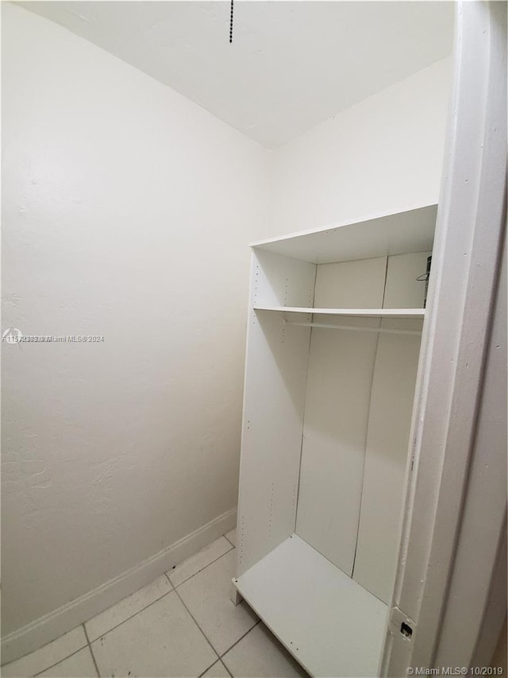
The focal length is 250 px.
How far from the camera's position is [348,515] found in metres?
1.40

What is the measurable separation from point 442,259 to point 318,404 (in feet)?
4.07

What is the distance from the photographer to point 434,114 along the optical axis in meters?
1.07

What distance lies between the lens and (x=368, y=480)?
1314 millimetres

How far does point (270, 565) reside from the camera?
56.5 inches

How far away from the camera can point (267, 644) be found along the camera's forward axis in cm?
117

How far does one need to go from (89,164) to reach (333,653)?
2343mm

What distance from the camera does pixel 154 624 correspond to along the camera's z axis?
1.22 m

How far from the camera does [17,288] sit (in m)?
0.98

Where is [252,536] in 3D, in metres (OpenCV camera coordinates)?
(-0.01, 1.11, 1.40)

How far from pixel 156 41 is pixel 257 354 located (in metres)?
1.42

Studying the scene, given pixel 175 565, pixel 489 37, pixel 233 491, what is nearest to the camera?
pixel 489 37

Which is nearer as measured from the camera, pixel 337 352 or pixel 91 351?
pixel 91 351

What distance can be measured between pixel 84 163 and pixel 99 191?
0.11 metres

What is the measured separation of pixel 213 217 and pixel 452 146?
129 cm

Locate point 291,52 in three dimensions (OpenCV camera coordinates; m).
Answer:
(0.16, -1.23, 1.07)

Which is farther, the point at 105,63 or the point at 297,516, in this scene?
the point at 297,516

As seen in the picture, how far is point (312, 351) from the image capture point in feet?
5.15

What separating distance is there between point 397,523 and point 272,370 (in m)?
0.96

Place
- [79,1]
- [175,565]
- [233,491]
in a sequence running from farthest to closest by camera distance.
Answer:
[233,491] → [175,565] → [79,1]

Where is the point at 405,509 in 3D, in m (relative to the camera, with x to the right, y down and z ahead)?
(0.29, 0.33, 0.48)

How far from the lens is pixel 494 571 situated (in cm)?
37

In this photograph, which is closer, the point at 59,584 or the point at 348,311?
the point at 348,311
